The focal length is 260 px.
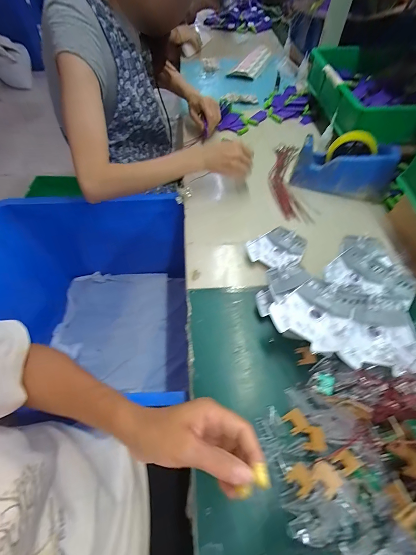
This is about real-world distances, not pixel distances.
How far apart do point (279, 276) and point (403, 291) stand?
202 millimetres

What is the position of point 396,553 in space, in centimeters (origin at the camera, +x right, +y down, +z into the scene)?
(18.7, 27.6, 25.8)

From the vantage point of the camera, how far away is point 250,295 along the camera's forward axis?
18.10 inches

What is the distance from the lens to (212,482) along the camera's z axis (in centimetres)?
31.6

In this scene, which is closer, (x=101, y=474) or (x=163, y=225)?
(x=101, y=474)

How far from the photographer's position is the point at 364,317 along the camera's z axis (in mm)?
385

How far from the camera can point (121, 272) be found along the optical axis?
3.019 feet

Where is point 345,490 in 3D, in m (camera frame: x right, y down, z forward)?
(0.151, 0.234, 0.284)

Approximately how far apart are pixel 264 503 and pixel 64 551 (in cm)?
22.8

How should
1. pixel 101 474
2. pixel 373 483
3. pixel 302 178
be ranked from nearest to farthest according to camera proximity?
pixel 373 483
pixel 101 474
pixel 302 178

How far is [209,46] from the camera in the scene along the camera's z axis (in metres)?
1.011

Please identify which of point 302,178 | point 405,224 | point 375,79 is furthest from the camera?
point 375,79

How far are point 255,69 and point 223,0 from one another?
486 millimetres

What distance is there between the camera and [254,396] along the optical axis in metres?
0.366

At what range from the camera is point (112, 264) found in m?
0.890

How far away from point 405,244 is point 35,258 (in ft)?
3.175

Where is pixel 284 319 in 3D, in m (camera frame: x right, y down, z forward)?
(0.107, 0.060, 0.365)

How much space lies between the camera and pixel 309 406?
1.161ft

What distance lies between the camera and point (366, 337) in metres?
0.374

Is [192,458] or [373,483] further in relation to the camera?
[373,483]

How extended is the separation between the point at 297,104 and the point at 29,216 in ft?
2.696

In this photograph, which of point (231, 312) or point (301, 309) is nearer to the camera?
point (301, 309)

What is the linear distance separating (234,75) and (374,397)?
103.6 centimetres
